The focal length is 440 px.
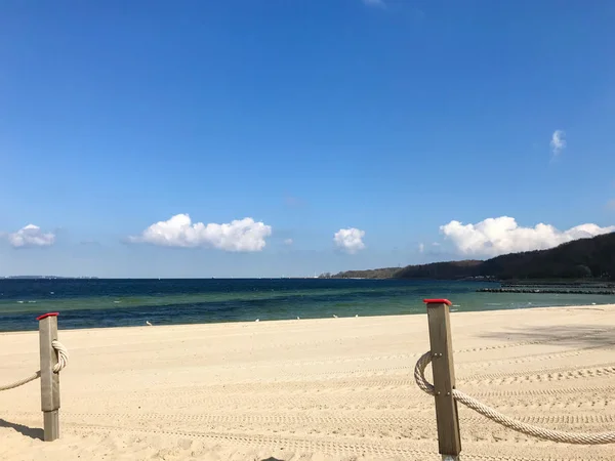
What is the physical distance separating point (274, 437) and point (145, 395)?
3.60m

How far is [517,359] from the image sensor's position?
10234 mm

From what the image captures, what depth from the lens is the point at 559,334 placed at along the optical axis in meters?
15.2

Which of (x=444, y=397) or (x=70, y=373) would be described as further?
(x=70, y=373)

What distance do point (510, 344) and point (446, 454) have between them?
10.8m

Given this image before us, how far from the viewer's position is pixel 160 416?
644 centimetres

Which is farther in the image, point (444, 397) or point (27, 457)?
point (27, 457)

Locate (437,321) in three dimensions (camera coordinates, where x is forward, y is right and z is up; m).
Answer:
(3.38, 1.00, -0.70)

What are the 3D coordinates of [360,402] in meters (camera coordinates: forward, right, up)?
(6.79, 0.82, -2.67)

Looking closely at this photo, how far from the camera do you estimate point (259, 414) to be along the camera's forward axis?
6.35 meters

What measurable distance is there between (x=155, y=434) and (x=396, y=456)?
299 cm

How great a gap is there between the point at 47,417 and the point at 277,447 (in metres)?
2.86

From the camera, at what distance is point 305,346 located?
13.8 meters

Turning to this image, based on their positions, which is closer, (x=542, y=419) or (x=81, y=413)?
(x=542, y=419)

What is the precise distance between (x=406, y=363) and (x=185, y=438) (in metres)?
6.12

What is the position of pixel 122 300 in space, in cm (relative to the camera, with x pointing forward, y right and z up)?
(5722, -2421, -919)

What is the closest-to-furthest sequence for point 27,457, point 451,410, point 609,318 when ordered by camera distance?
point 451,410 < point 27,457 < point 609,318

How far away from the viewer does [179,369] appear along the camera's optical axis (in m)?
10.6

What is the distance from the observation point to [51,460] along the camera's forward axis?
470 cm

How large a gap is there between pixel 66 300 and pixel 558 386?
63.6 meters

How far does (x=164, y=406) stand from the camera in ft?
23.1

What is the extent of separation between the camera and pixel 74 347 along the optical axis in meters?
15.0

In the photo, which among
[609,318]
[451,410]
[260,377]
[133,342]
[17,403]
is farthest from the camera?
[609,318]
